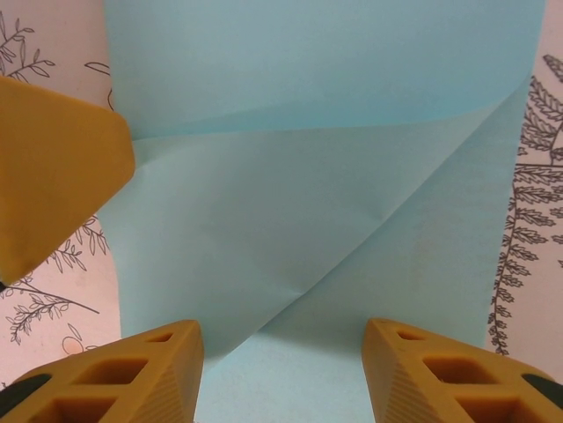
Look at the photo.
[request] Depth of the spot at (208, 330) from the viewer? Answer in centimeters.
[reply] Its depth is about 10cm.
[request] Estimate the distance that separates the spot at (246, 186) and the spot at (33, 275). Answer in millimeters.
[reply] Approximately 86mm.
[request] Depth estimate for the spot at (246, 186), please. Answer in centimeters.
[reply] Roughly 9cm from the viewpoint.
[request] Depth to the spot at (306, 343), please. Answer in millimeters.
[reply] Its depth is about 98mm.
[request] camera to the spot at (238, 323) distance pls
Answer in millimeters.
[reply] Looks like 101mm.
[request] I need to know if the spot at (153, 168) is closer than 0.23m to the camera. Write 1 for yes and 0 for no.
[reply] 1
